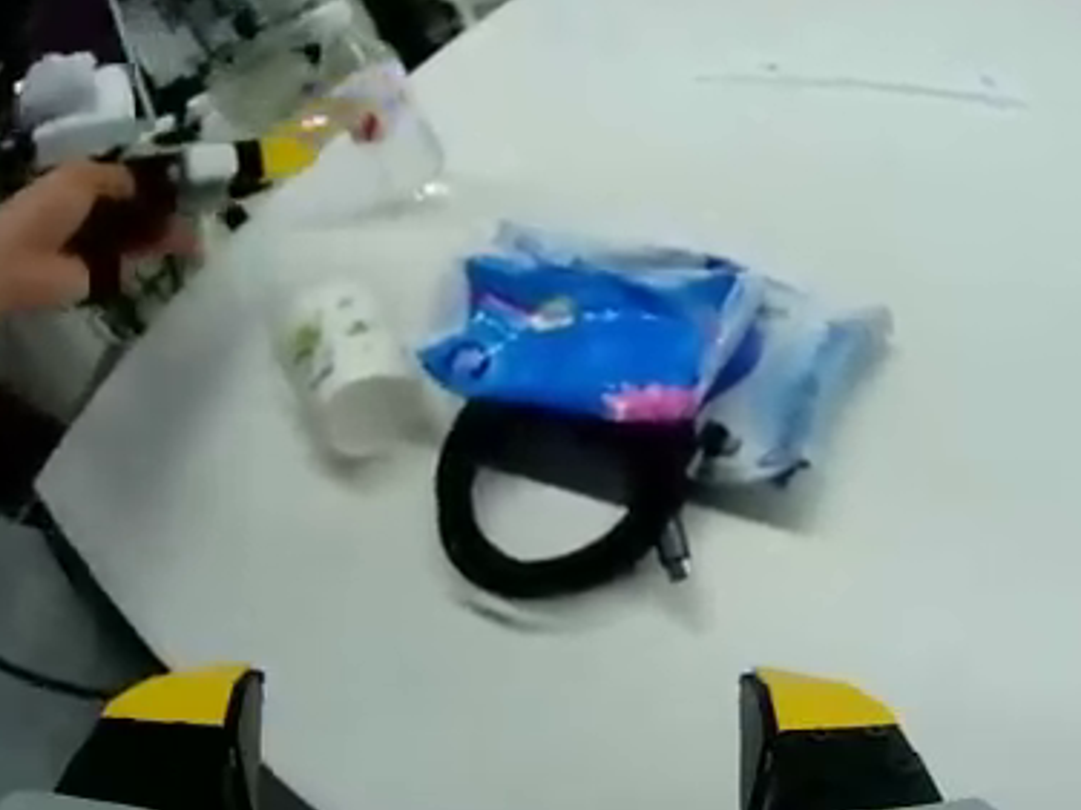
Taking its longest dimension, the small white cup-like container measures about 0.10 metres.
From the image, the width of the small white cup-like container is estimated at 0.06 metres.
